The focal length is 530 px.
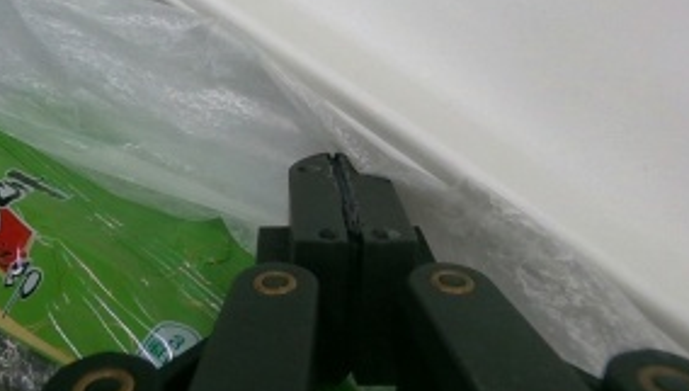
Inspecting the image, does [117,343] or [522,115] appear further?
[522,115]

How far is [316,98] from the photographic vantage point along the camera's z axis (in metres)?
0.107

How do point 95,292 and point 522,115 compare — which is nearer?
point 95,292

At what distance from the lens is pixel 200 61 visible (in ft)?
0.371

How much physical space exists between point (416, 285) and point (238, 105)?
0.057 meters

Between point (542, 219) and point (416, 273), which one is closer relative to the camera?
point (416, 273)

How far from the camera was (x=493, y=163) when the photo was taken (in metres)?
0.111

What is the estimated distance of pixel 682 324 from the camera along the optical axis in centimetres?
9.6

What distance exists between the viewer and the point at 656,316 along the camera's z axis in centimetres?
9.2

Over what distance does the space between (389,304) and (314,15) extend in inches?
3.12

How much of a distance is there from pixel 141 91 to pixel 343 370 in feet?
0.239

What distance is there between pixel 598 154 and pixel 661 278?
0.026 metres

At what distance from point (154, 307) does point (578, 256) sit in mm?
76

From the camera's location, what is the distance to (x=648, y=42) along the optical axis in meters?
0.116

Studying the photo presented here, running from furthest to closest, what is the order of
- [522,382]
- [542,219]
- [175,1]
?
[175,1]
[542,219]
[522,382]

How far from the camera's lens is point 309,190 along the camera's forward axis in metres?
0.089

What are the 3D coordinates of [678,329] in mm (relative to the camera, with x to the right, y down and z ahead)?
(58, 23, 96)

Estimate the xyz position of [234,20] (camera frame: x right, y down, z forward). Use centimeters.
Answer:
(-2.7, -4.3, 12.6)

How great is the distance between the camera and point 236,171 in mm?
100

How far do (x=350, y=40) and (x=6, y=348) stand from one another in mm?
97

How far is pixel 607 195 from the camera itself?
0.357 feet

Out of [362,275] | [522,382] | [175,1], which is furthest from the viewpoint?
[175,1]

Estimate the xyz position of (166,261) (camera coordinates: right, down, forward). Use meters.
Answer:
(-0.031, 0.011, 0.090)
